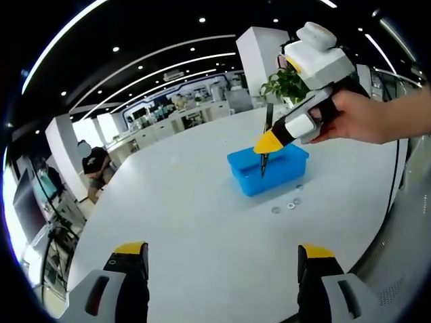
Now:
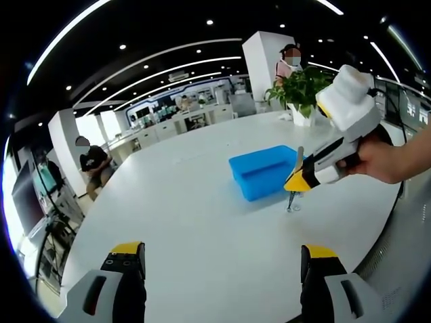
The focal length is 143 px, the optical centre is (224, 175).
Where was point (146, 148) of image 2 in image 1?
[144, 149]
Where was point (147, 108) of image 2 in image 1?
[143, 109]
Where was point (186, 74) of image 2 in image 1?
[181, 73]
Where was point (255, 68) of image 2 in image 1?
[250, 63]
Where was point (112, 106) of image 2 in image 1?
[109, 109]
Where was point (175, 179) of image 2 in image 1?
[174, 178]
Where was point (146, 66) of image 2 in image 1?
[140, 67]
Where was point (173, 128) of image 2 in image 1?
[171, 128]
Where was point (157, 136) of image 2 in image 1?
[155, 136]
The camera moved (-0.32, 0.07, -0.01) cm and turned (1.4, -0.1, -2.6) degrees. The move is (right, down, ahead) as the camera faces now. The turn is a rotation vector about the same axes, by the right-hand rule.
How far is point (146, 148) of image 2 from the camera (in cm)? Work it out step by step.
Match in image 1: (144, 149)
Lens distortion: too large to triangulate
Depth by eye ≈ 96.7 cm
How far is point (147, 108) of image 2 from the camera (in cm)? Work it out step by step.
Match in image 1: (143, 109)
Lens distortion: too large to triangulate
Depth by eye ≈ 391.7 cm
